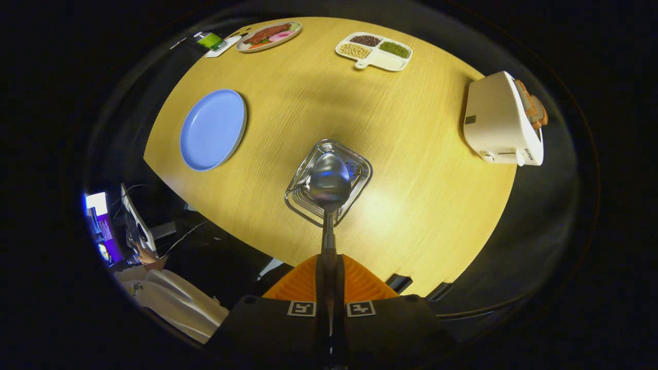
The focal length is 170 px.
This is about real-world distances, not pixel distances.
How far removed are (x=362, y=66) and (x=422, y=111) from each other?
15.1 centimetres

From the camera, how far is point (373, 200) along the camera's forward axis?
283 mm

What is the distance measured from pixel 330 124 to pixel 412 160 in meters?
0.16

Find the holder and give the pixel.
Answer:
(354, 174)

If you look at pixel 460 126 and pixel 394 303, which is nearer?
pixel 394 303

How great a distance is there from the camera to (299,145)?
28.2cm

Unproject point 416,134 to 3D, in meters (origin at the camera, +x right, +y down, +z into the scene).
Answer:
(0.148, -0.117, 0.258)

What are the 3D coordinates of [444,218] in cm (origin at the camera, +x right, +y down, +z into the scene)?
(21.8, 5.9, 27.4)

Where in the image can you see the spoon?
(329, 181)

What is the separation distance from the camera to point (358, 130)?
0.879ft

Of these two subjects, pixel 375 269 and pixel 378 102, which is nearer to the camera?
pixel 378 102

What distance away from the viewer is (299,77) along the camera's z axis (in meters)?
0.26

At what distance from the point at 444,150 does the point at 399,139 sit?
95mm

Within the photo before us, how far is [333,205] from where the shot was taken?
16.7 cm

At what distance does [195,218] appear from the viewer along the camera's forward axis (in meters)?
0.67

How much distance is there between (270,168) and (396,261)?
0.32 meters

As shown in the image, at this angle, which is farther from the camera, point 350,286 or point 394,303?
point 350,286

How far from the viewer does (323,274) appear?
10.5 cm

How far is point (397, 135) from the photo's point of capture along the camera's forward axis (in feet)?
0.86
